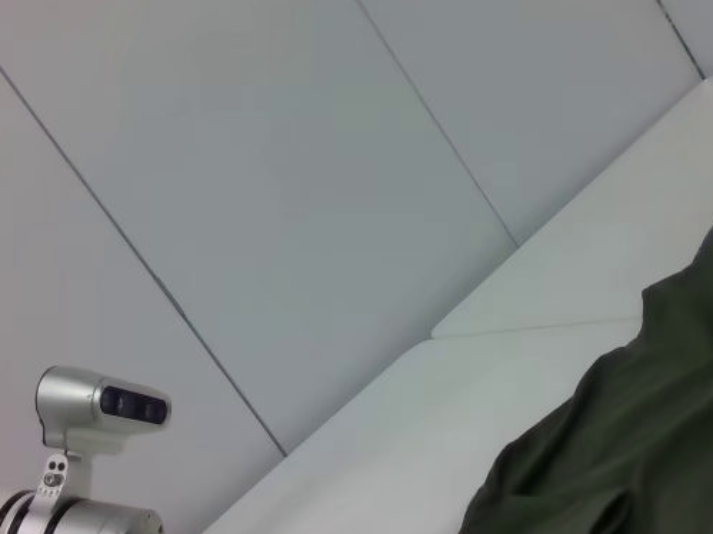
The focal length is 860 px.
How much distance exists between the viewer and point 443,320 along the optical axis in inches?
39.68

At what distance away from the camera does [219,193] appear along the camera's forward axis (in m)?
0.944

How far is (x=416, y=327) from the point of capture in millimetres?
1025

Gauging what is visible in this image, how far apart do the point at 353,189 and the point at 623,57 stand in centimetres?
44.7

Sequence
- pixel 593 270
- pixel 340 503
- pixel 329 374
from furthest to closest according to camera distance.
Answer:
pixel 329 374 > pixel 593 270 > pixel 340 503

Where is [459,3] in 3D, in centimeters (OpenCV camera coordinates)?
(12.8, -32.9, 108.1)

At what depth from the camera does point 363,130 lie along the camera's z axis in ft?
3.345

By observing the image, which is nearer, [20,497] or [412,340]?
[20,497]

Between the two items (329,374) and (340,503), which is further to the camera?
(329,374)

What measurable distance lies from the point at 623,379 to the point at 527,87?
24.05 inches

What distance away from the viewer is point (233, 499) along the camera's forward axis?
915 mm

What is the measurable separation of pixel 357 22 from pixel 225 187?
0.861ft

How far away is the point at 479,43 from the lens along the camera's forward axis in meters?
1.091

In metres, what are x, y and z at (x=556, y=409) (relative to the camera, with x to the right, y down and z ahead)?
(0.137, 0.097, 0.600)

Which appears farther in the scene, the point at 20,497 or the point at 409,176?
the point at 409,176

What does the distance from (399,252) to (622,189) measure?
269 mm

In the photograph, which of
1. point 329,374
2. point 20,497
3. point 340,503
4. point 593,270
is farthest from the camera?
point 329,374

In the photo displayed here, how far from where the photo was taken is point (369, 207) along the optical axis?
1016 mm

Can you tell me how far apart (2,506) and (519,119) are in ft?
2.701

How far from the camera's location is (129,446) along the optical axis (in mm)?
880

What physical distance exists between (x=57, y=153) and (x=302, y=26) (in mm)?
313

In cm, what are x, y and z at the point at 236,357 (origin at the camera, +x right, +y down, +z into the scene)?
(-13.0, 9.8, 93.7)

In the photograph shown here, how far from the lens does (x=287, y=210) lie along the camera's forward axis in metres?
0.974
